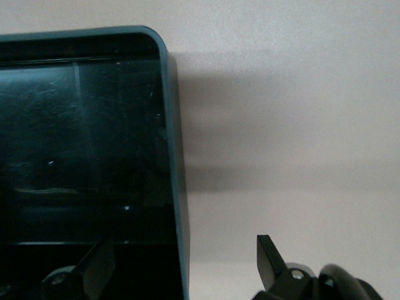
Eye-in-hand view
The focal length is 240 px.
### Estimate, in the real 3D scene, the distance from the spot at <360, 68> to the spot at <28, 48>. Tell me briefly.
Roughly 27.5cm.

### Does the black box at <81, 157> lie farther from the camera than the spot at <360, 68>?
Yes

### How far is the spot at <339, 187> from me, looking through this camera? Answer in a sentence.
The depth is 26.6cm.

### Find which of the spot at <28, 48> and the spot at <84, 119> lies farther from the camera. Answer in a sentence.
I think the spot at <84, 119>.

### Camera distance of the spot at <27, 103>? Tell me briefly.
Estimated at 25.1cm.

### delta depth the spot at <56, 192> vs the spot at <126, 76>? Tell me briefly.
Close to 4.8cm.

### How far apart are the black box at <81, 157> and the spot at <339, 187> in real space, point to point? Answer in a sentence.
They're about 28.9cm apart.

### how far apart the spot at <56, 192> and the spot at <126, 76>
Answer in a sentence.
I get 16.4cm.

